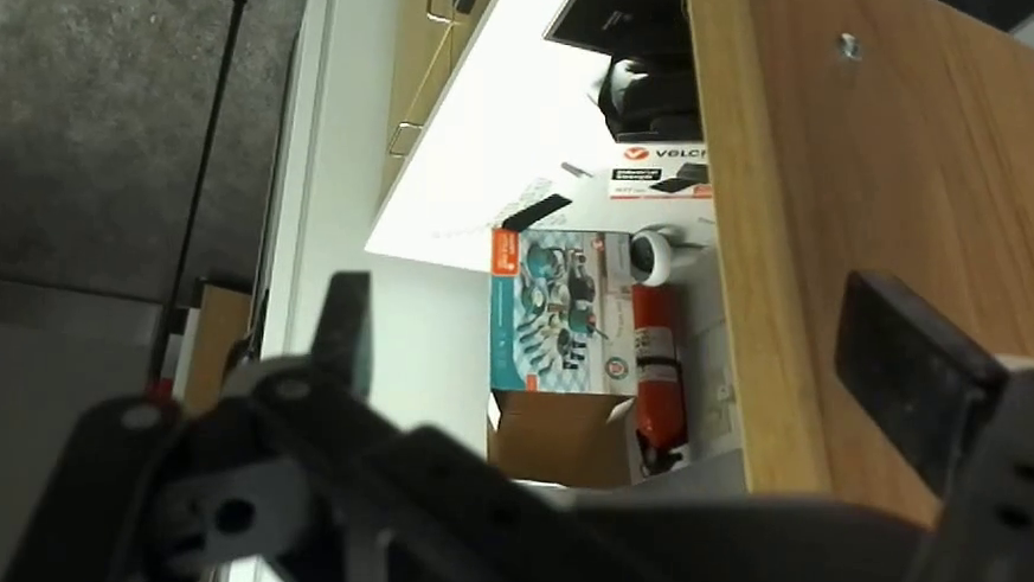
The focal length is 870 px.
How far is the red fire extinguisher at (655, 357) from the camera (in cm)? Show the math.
Physical span ≈ 28.4 cm
Edge pixels: (649, 287), (663, 450)
Span in pixels = sqrt((663 - 649)^2 + (450 - 287)^2) = 164 px
Distance from the camera = focal length * physical span / span in pixels = 870 * 28.4 / 164 = 150.7 cm
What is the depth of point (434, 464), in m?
0.09
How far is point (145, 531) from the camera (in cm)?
9.5
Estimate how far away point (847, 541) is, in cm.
9.0
